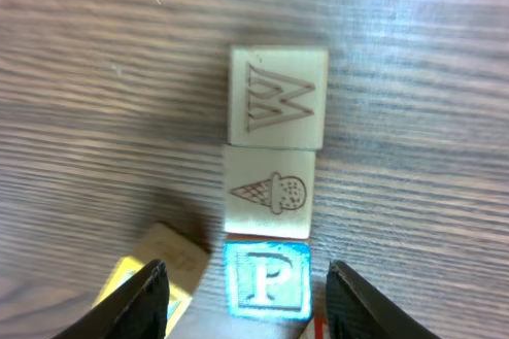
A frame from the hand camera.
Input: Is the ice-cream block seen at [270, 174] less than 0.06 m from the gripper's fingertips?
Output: yes
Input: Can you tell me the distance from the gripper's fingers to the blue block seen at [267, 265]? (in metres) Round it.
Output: 0.02 m
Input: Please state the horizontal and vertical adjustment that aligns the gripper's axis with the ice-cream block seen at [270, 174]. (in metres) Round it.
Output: right by 0.01 m, then up by 0.02 m
